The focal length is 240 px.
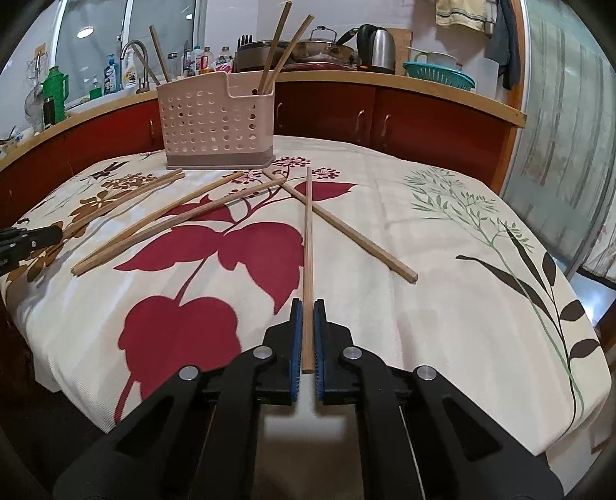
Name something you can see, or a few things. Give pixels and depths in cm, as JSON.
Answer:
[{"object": "holder", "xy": [218, 122], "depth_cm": 27.6}]

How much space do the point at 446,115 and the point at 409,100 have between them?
10.8 centimetres

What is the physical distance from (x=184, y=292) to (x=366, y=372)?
12.3 cm

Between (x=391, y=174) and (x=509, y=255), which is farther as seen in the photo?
(x=391, y=174)

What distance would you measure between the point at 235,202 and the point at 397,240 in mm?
160

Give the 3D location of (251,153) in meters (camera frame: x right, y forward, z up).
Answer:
(-0.080, 0.307, 0.131)

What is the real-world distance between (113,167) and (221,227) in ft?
1.458

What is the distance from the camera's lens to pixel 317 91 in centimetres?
65.6

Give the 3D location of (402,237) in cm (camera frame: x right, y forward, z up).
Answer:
(8.2, 19.6, 0.9)

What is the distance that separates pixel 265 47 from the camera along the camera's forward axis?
2.765 ft

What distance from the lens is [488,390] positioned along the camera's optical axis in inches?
3.32

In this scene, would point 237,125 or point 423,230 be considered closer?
point 423,230

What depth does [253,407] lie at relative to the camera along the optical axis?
5.1 cm

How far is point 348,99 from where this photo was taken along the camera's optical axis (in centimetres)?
60.7

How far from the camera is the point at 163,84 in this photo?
0.787 feet

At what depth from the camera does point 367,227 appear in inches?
8.07

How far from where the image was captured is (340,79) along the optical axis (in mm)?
581

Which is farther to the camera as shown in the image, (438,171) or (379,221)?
(438,171)
